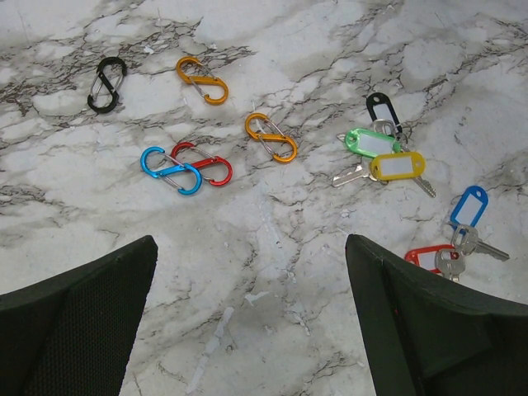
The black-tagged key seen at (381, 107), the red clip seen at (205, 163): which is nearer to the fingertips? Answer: It would be the red clip.
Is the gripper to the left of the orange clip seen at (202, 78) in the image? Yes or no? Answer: no
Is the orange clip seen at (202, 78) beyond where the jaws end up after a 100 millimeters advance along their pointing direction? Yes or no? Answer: yes
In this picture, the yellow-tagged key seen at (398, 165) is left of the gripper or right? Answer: I'm going with right.
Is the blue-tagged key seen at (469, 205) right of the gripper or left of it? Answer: Right for the blue-tagged key seen at (469, 205).
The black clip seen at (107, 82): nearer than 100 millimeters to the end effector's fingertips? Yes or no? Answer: no
